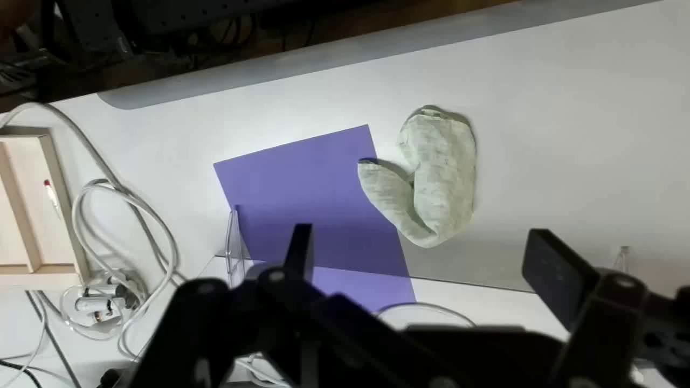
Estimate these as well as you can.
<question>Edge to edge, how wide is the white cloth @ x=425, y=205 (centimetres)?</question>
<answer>16.5 centimetres</answer>
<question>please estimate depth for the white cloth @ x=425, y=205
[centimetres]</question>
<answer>Close to 52.6 centimetres.</answer>
